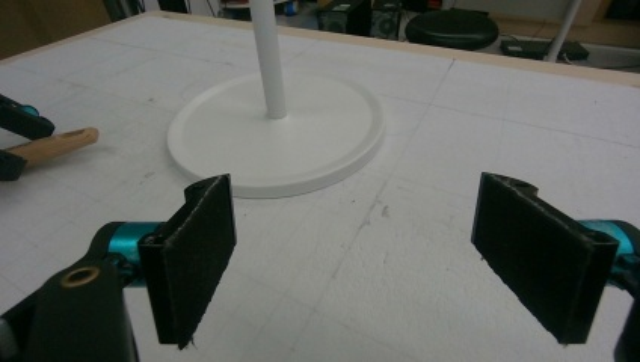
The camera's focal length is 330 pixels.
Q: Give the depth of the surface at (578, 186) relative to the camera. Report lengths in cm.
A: I'd say 24.8cm.
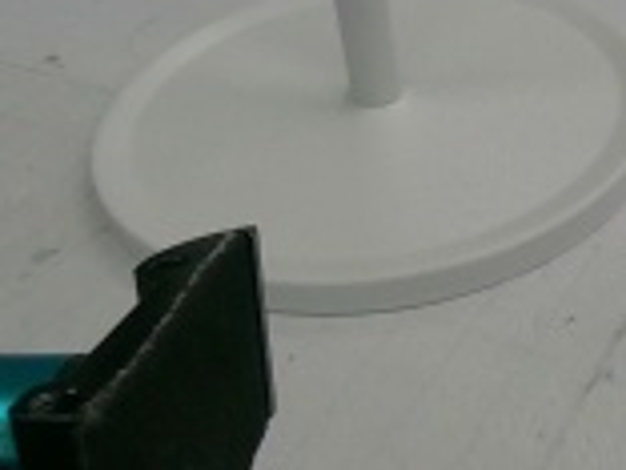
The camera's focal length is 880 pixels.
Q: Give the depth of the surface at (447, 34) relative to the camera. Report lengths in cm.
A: I'd say 36.2cm.
